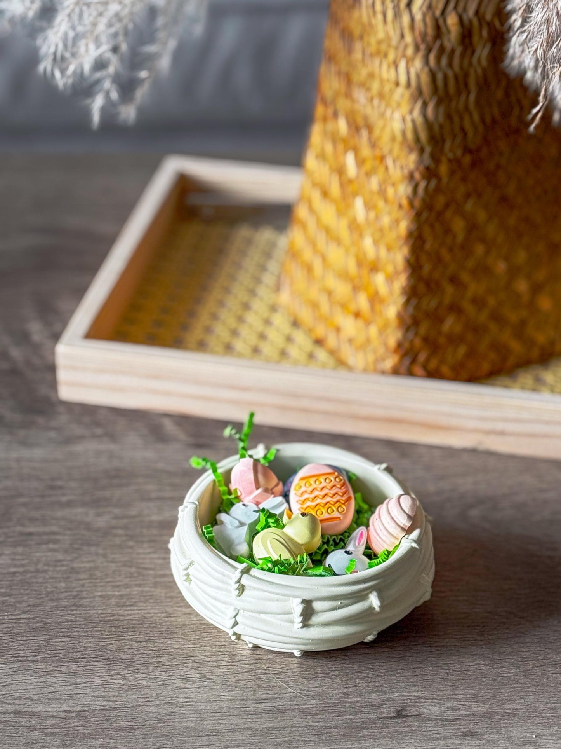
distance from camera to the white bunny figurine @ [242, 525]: 57.4 cm
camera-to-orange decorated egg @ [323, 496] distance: 57.5 cm
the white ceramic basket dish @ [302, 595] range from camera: 53.7 cm
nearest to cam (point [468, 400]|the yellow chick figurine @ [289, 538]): the yellow chick figurine @ [289, 538]
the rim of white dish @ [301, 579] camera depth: 54.0 cm
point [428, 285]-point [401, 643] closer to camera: point [401, 643]
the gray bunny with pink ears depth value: 56.3 cm
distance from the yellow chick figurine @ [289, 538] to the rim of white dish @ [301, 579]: 2.0 cm
